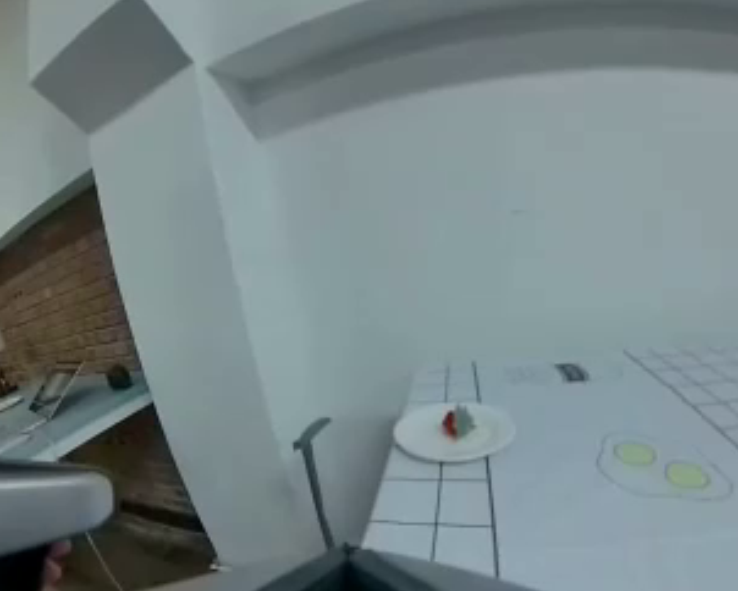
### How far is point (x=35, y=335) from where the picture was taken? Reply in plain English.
Its depth is about 135.9 cm.

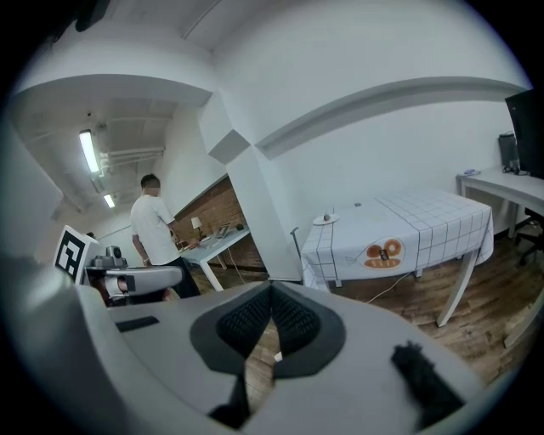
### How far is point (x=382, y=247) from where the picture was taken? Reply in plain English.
Its depth is about 32.9 cm.

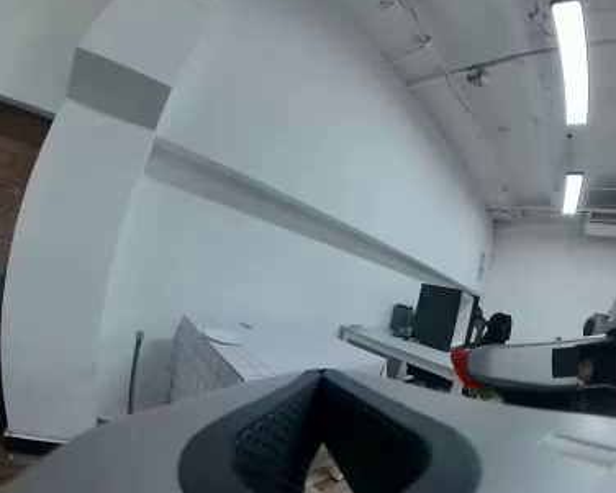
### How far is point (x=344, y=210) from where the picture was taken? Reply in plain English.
Its depth is about 160.7 cm.

